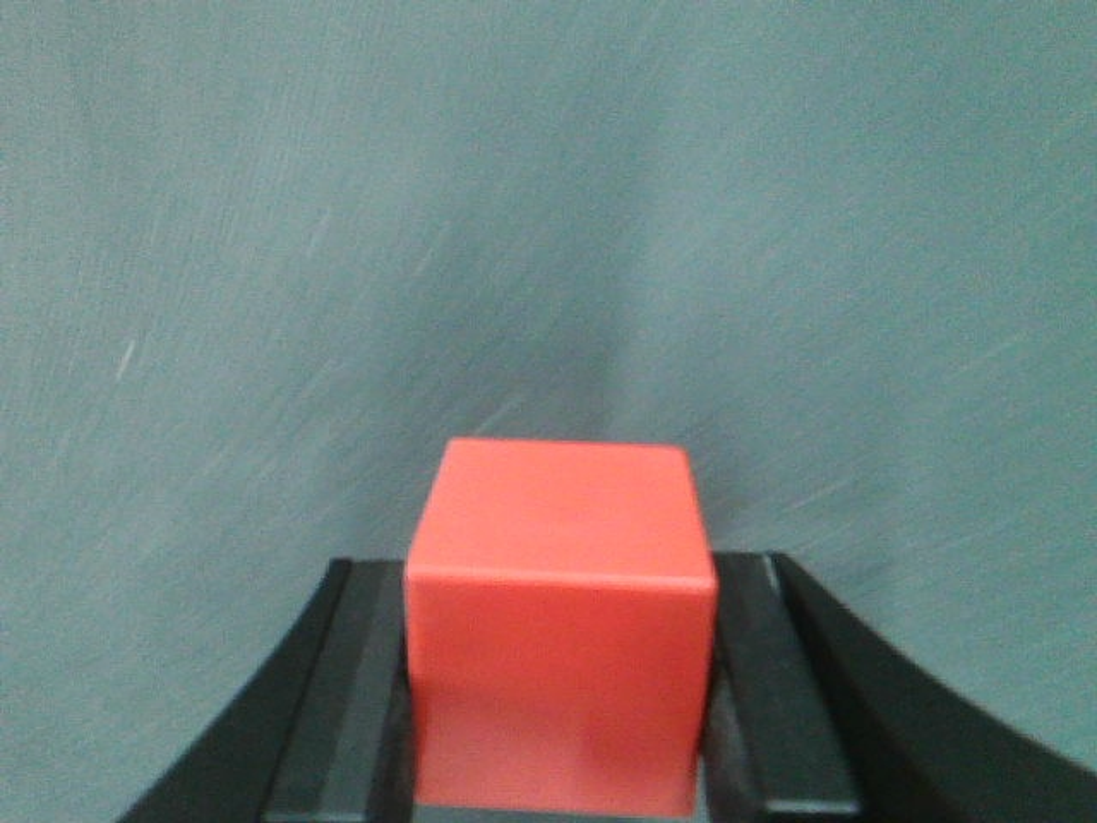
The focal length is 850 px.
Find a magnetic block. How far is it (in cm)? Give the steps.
Position in the image: (561, 590)
Edges: (408, 621), (711, 632)
Size in the image = sqrt((711 - 408)^2 + (632 - 621)^2) = 303 px
Real size: about 3.4 cm
Depth = focal length * real size / size in the image = 850 * 3.4 / 303 = 9.5 cm
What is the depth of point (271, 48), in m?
0.183
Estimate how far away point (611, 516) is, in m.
0.106
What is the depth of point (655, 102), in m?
0.183
